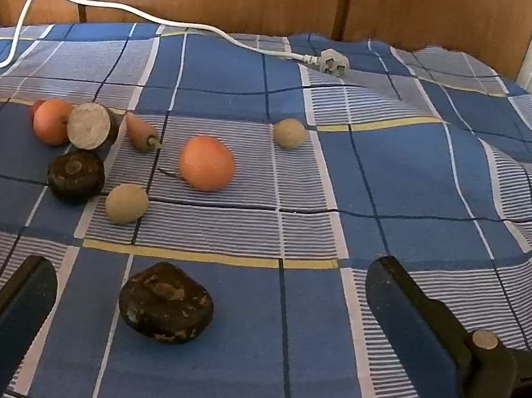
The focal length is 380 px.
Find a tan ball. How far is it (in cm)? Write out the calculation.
Pixel: (127, 203)
Endpoints: (104, 204), (148, 204)
Apparent span = 148 - 104 = 44 px
Real span ≈ 2.9 cm
Depth = focal length · real span / apparent span = 380 · 2.9 / 44 = 25.0 cm
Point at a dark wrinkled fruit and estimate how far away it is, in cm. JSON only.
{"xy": [167, 311], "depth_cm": 16.8}
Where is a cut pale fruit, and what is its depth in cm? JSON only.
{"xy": [89, 126], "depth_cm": 26.8}
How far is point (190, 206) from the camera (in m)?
0.262
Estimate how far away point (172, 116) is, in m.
0.348
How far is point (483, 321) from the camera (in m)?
0.181
